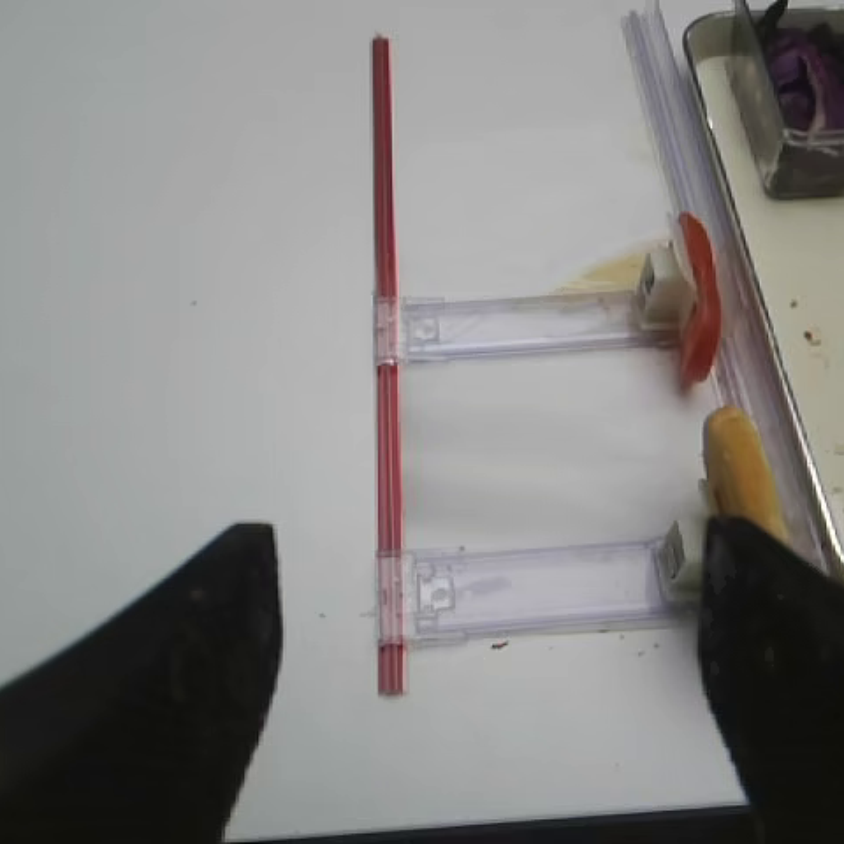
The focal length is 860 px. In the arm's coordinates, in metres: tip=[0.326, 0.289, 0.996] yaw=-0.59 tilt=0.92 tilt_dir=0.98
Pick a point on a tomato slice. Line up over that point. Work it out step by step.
Tomato slice: pixel (704, 326)
Spot straight below the gripper: (485, 790)
Offset right in the image: about 0.098 m
Offset up in the image: about 0.180 m
Image right, in the arm's axes = (cos(yaw), sin(yaw)) = (cos(-0.59), sin(-0.59)) = (0.831, -0.556)
Image up, in the arm's axes = (-sin(yaw), cos(yaw)) = (0.556, 0.831)
Move = offset right * image right + offset up * image up = 0.098 * (0.831, -0.556) + 0.180 * (0.556, 0.831) = (0.182, 0.095) m
Goal = tip + move = (0.326, 0.289) + (0.182, 0.095) = (0.508, 0.384) m
Distance to move = sqrt(0.182^2 + 0.095^2) = 0.205 m
Lined up before moving (within 0.02 m)? 0.205 >= 0.02, so no
